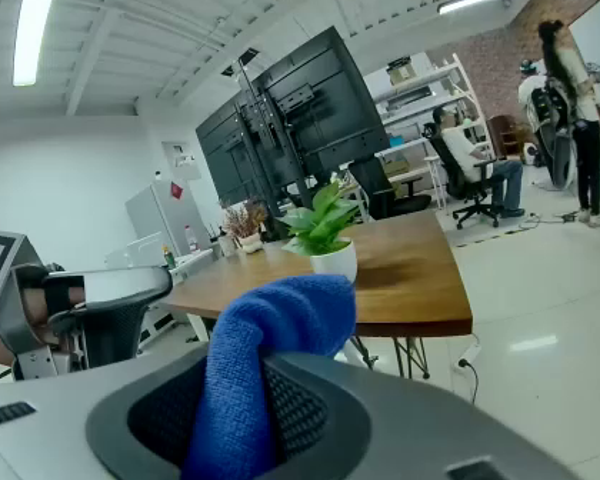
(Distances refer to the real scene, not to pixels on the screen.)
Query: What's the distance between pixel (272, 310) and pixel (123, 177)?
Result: 253cm
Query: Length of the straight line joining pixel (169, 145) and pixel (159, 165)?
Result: 36cm
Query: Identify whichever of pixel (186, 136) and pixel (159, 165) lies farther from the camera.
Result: Pixel (186, 136)
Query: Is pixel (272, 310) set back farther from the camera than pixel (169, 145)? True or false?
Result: False
